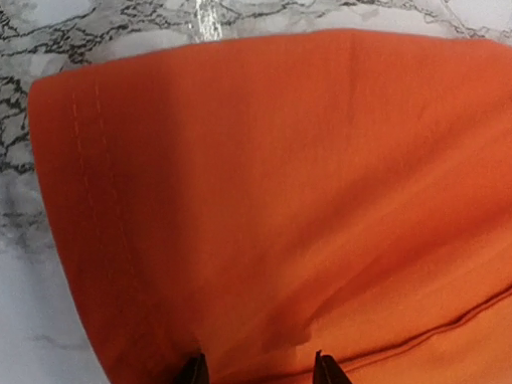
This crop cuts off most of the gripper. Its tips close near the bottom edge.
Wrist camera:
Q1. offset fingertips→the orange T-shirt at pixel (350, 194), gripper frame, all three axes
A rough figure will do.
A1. Estimate: 3 cm to the right, 5 cm up and 3 cm forward.

